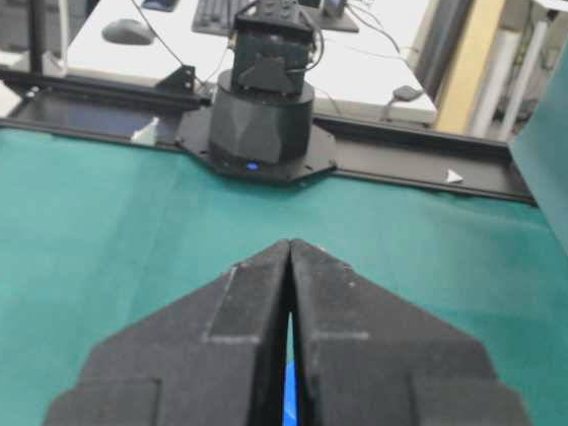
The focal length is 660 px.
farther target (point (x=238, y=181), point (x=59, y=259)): point (x=238, y=181)
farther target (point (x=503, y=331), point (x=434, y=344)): point (x=503, y=331)
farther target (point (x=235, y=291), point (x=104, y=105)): point (x=104, y=105)
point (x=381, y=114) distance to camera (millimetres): 1153
